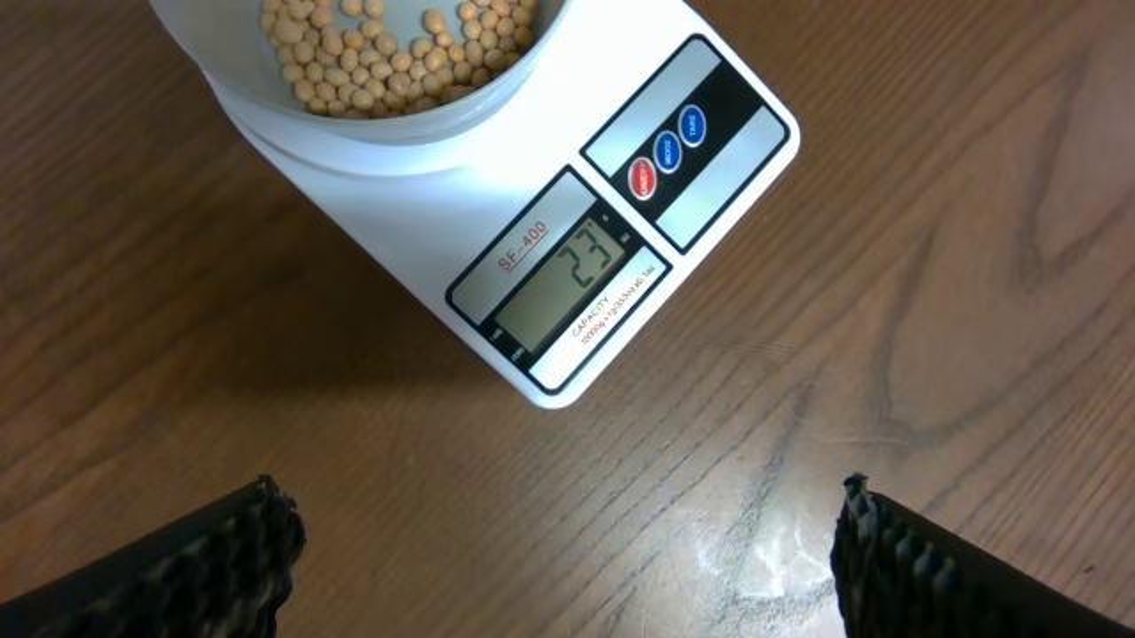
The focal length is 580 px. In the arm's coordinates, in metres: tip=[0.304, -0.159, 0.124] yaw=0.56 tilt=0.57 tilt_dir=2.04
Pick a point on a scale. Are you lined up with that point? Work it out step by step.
Scale: pixel (541, 220)
Going straight down, the gripper lands at: (551, 444)
Error right in the image ≈ -0.005 m
Error up in the image ≈ 0.082 m
Image right, in the arm's axes = (cos(yaw), sin(yaw)) = (cos(0.56), sin(0.56)) = (0.847, 0.531)
Image up, in the arm's axes = (-sin(yaw), cos(yaw)) = (-0.531, 0.847)
Move = error right × image right + error up × image up = -0.005 × (0.847, 0.531) + 0.082 × (-0.531, 0.847) = (-0.048, 0.067) m
New position = tip + move = (0.304, -0.159) + (-0.048, 0.067) = (0.256, -0.092) m
Distance to move = √((-0.048)² + 0.067²) = 0.082 m
Lined up (within 0.02 m)? 0.082 ≥ 0.02, so no
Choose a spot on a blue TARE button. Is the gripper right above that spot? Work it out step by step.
Blue TARE button: pixel (692, 121)
Going straight down, the gripper lands at: (551, 444)
Error right in the image ≈ 0.052 m
Error up in the image ≈ 0.124 m
Image right, in the arm's axes = (cos(yaw), sin(yaw)) = (cos(0.56), sin(0.56)) = (0.847, 0.531)
Image up, in the arm's axes = (-sin(yaw), cos(yaw)) = (-0.531, 0.847)
Move = error right × image right + error up × image up = 0.052 × (0.847, 0.531) + 0.124 × (-0.531, 0.847) = (-0.022, 0.133) m
New position = tip + move = (0.304, -0.159) + (-0.022, 0.133) = (0.282, -0.026) m
Distance to move = √((-0.022)² + 0.133²) = 0.135 m
Lined up (within 0.02 m)? 0.135 ≥ 0.02, so no
